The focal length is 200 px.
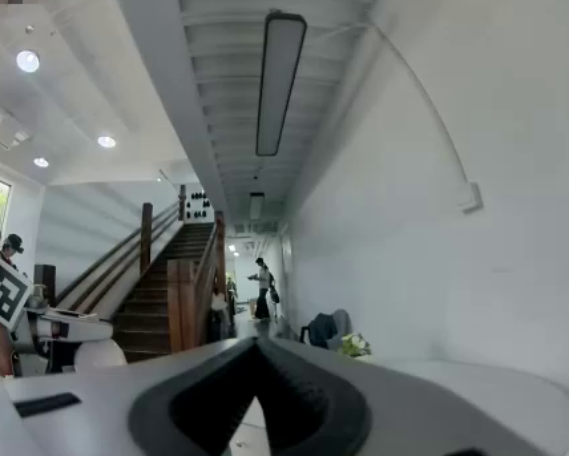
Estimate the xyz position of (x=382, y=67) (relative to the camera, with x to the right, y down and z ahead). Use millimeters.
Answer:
(593, -943, 967)

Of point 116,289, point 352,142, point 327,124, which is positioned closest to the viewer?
point 352,142

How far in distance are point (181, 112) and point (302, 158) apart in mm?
1669

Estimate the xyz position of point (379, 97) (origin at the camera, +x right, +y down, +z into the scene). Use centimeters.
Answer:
(58.4, -78.3, 106.0)

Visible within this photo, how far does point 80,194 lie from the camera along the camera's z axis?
167.7 cm

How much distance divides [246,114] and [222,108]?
24.0 cm

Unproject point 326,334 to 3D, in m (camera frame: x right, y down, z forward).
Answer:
(0.388, 0.940, 1.648)

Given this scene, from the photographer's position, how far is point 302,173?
109.31 inches

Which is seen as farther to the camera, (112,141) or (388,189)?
(112,141)

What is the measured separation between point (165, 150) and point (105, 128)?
190.3cm

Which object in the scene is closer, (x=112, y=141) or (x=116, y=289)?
(x=116, y=289)

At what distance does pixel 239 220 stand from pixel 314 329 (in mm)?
3435

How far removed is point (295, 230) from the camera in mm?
3350

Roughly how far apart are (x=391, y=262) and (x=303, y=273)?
1937 mm

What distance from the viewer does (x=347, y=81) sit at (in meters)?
1.368

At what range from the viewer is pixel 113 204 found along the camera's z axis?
2.379m

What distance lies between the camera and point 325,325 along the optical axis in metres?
1.709

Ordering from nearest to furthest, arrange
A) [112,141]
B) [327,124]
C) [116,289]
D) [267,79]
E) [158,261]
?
[267,79], [327,124], [116,289], [158,261], [112,141]

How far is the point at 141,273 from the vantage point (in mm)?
2842

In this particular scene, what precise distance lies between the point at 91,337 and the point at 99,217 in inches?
112.92

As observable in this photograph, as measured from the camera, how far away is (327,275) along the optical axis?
2.044 metres

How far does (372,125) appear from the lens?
1.171 m

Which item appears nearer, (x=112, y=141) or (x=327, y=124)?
(x=327, y=124)
